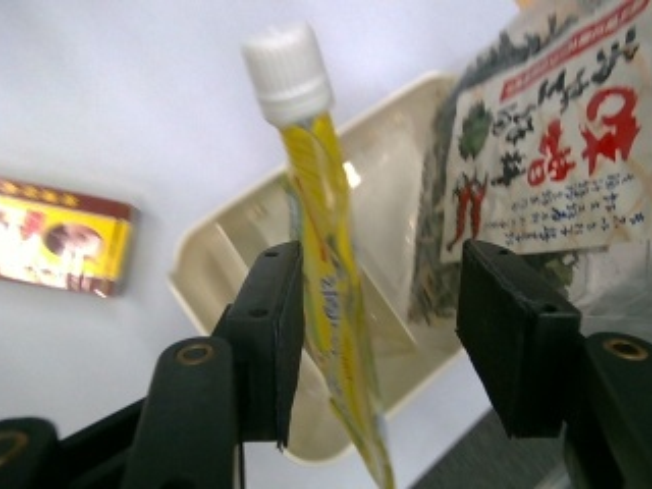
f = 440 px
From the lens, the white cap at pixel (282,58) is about 4.4 inches away.
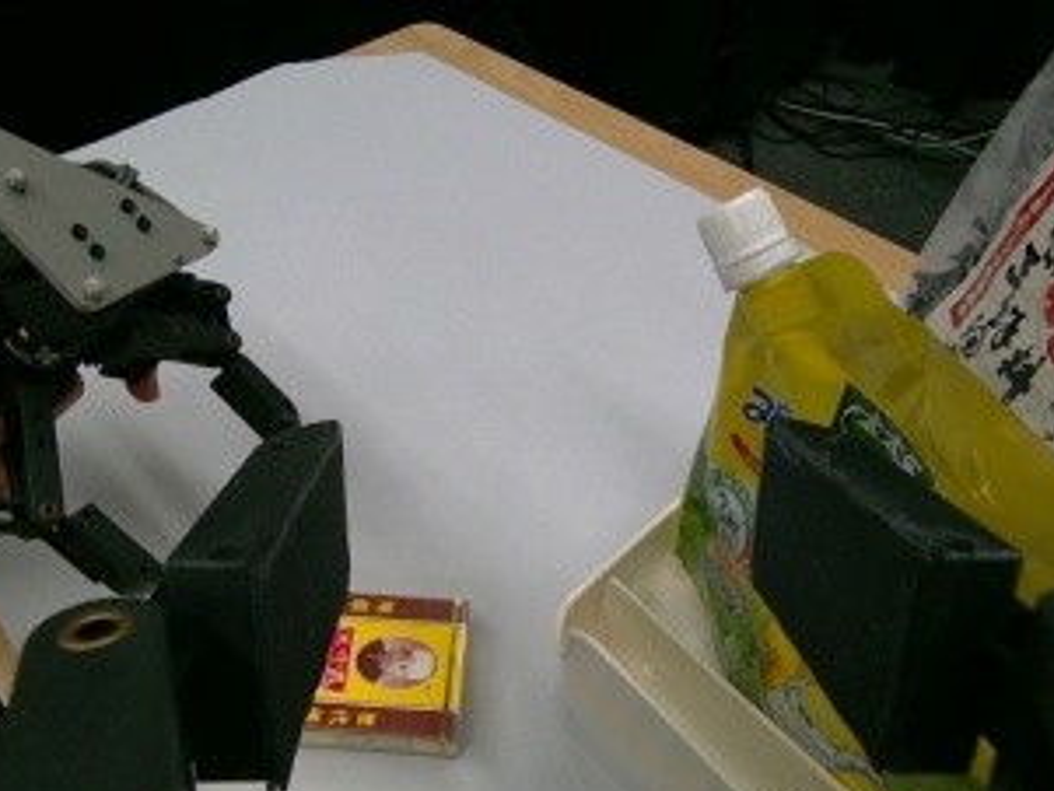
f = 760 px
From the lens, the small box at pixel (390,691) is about 11.9 inches away.
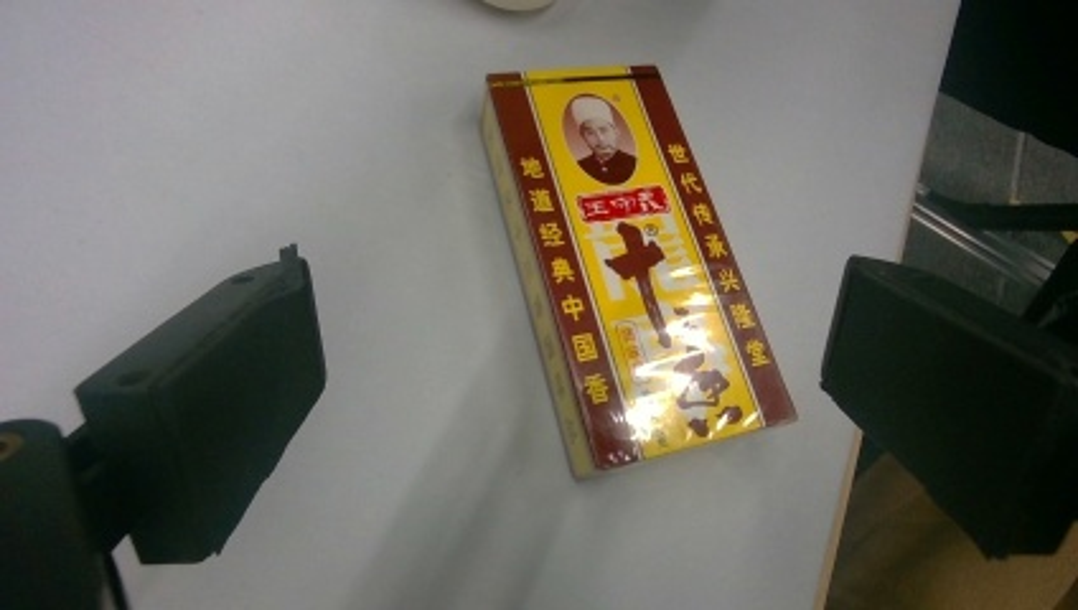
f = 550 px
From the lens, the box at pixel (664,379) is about 5.6 inches away.
